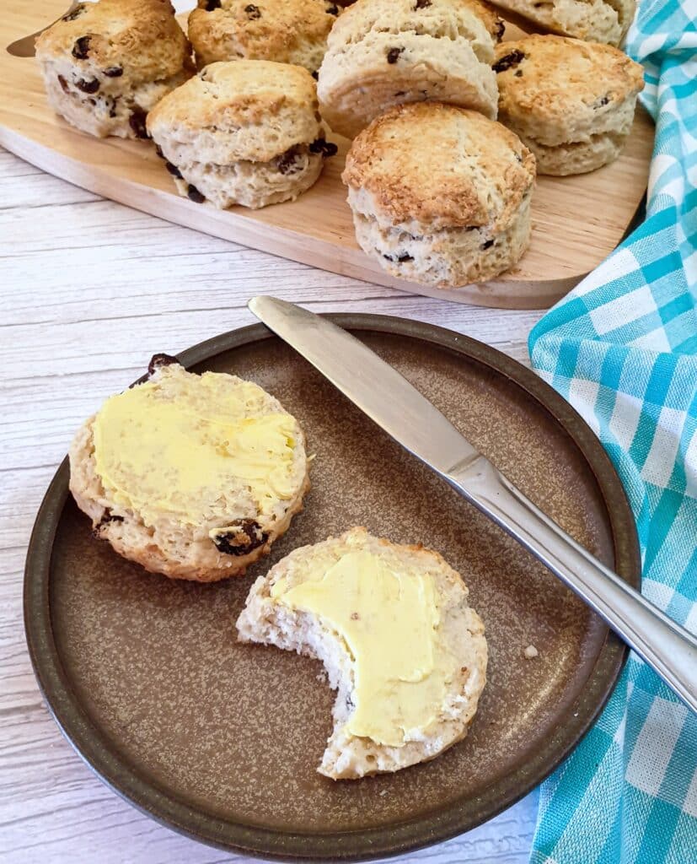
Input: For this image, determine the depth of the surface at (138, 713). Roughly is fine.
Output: 13 inches
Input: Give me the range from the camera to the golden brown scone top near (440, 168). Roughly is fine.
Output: 16 inches
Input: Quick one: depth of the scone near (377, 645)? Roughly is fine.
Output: 12 inches
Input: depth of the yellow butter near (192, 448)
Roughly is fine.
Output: 13 inches
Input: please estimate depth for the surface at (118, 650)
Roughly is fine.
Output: 13 inches
